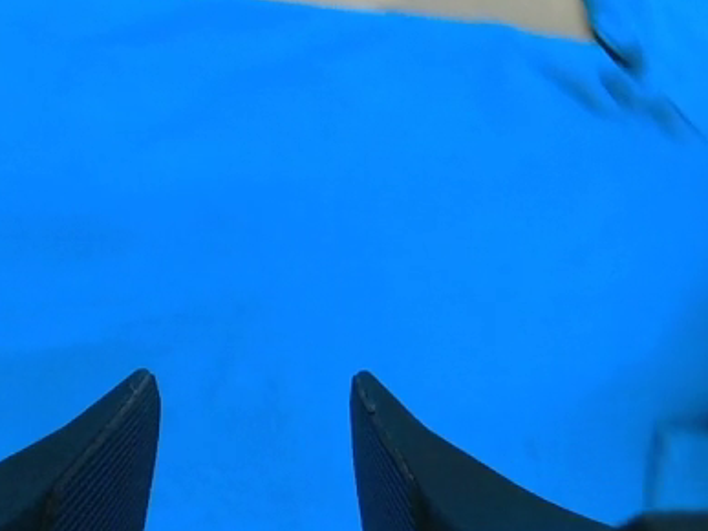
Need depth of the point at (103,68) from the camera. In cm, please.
approximately 23.3 centimetres

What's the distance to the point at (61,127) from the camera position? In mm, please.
approximately 229 millimetres

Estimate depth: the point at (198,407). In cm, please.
approximately 25.1 centimetres

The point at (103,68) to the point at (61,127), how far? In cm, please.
approximately 2.4 centimetres

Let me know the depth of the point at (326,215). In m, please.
approximately 0.266 metres

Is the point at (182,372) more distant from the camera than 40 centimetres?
no

